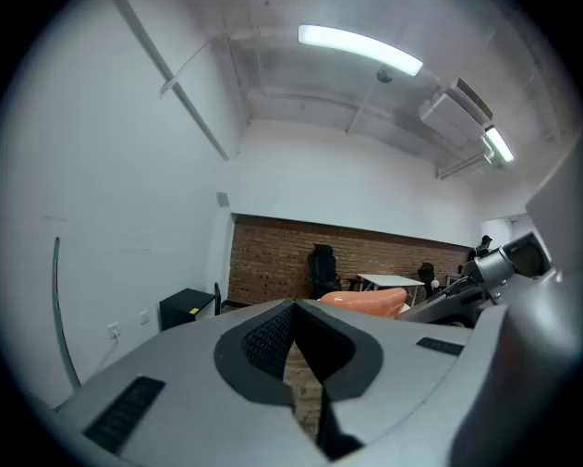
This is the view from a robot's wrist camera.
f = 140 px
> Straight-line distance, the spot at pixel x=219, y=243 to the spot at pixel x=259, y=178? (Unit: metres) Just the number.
1.07
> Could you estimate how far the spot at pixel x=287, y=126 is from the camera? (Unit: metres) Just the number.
1.95
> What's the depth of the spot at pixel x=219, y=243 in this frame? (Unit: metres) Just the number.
1.79
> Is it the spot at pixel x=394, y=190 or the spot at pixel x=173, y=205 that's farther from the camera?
spot at pixel x=394, y=190
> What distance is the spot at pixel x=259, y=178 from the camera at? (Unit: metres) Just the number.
1.90
